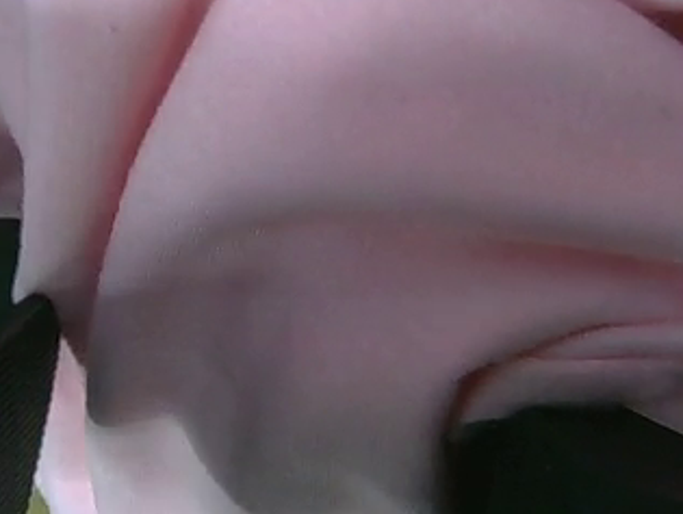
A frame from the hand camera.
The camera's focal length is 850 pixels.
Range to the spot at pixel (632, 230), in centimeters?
Estimated at 9.2 centimeters.
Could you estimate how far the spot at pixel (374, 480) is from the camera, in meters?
Its depth is about 0.107 meters.
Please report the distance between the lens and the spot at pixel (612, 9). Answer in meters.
Roughly 0.093 meters.
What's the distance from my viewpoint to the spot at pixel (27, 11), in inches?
4.2 inches from the camera.
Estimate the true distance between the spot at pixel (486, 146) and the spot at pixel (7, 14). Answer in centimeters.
6.9 centimeters or so.
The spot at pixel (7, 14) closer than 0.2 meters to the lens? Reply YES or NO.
YES.
